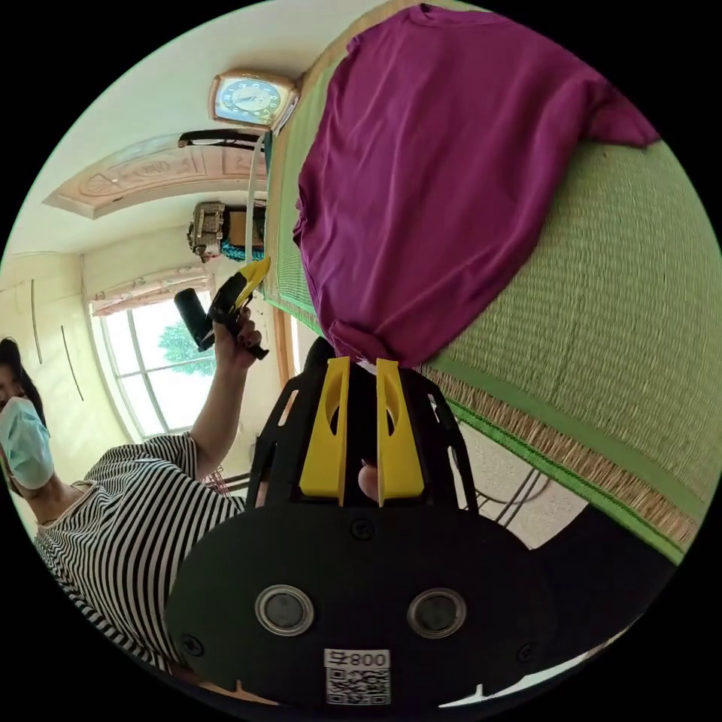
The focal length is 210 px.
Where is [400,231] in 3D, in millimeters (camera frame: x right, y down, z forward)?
(39, -144, 196)

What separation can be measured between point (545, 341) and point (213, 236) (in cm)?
235.9

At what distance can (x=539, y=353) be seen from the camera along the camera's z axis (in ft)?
0.382

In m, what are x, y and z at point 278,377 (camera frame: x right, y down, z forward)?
(-1.402, 0.168, 3.310)

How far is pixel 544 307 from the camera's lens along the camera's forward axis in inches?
4.20

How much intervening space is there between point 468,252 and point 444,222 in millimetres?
38

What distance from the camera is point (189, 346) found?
8.195 feet

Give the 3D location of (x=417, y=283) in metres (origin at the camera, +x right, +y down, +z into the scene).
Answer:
(0.053, -0.081, 0.194)

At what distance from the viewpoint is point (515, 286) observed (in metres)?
0.121

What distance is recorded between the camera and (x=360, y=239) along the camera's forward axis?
258 millimetres

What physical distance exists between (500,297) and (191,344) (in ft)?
11.637

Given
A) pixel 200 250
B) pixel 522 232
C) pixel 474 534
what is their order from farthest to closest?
pixel 200 250 > pixel 522 232 > pixel 474 534

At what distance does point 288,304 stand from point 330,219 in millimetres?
362

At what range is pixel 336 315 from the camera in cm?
33.1

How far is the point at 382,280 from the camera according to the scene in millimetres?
231

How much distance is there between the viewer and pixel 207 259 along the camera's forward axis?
5.716 feet

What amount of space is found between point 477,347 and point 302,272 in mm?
456

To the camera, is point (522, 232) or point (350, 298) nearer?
point (522, 232)

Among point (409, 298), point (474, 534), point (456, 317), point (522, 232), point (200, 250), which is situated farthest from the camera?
point (200, 250)

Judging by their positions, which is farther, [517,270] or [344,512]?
[517,270]

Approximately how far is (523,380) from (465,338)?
59 mm

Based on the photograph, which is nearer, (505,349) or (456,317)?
(505,349)

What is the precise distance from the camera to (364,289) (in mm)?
269
